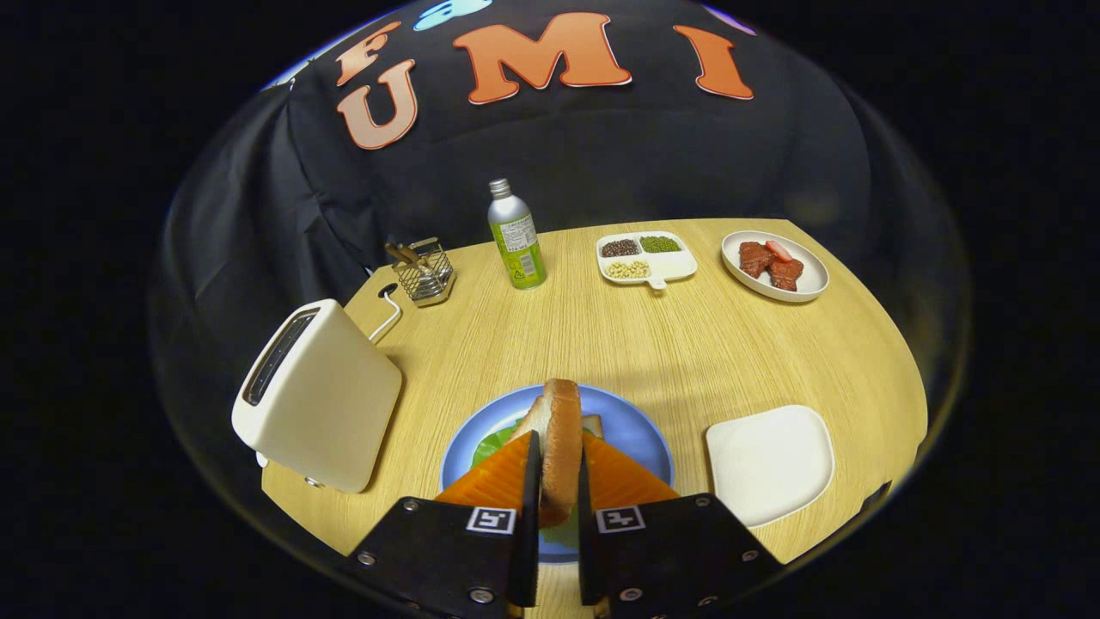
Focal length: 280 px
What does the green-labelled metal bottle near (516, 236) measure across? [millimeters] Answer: about 62 millimeters
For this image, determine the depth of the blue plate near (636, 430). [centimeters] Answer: about 23.0 centimeters
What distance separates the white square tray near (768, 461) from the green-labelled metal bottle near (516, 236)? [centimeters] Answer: about 44.0 centimeters
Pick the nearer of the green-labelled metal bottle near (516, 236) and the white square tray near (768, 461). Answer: the white square tray
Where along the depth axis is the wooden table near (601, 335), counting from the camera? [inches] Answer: about 13.8 inches
